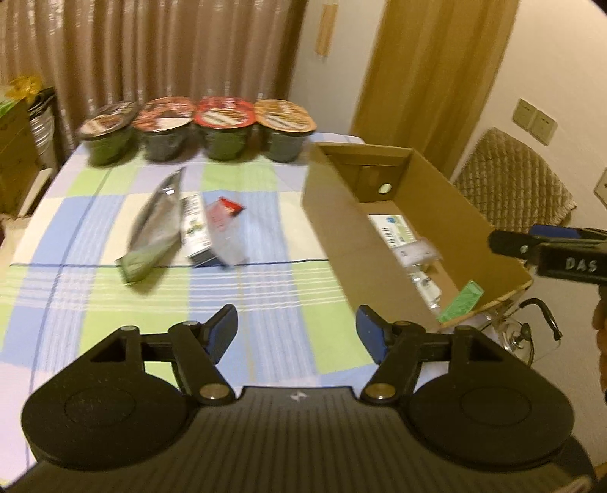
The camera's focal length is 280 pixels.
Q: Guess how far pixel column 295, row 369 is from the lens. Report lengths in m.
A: 0.305 m.
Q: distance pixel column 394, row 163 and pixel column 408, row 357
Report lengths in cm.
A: 48.3 cm.
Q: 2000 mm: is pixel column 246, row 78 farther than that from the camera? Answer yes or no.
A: No.
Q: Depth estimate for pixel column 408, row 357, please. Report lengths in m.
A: 0.077 m.
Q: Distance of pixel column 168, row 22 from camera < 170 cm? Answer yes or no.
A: Yes.
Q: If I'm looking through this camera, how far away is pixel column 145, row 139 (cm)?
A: 46.2 cm.
